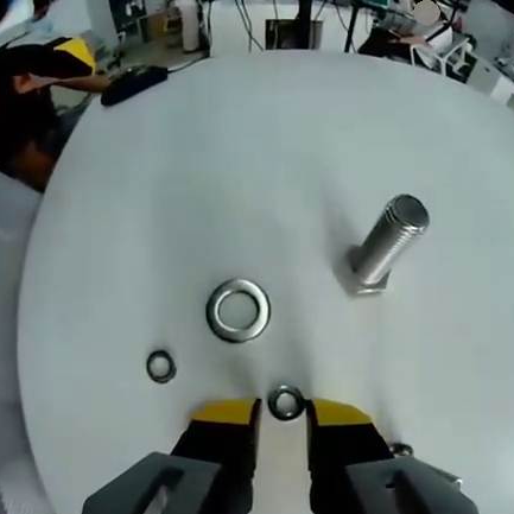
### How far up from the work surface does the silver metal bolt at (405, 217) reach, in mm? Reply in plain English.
The silver metal bolt at (405, 217) stands 66 mm high.

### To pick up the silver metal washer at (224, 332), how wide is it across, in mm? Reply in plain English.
The real width of the silver metal washer at (224, 332) is roughly 35 mm.

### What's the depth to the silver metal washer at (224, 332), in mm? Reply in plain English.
The camera sees the silver metal washer at (224, 332) at a depth of 133 mm.

